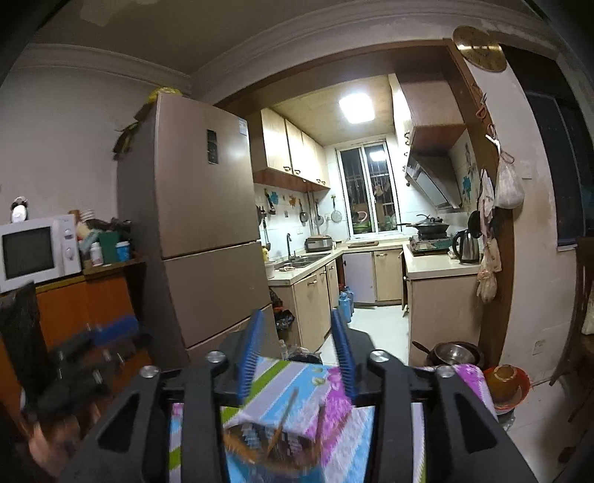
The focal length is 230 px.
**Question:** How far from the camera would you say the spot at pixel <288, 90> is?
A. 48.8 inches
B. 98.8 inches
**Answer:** A

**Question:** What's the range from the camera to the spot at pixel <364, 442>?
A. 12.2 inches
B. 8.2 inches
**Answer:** A

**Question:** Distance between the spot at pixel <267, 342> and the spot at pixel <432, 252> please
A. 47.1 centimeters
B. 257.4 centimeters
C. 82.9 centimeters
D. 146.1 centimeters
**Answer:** D

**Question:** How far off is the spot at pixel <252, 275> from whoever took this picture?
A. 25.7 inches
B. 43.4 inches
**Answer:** B

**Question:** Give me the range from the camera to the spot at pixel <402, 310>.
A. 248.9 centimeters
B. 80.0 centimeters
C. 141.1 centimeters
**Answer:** A

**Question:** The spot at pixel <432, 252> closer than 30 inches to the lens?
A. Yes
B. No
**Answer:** B

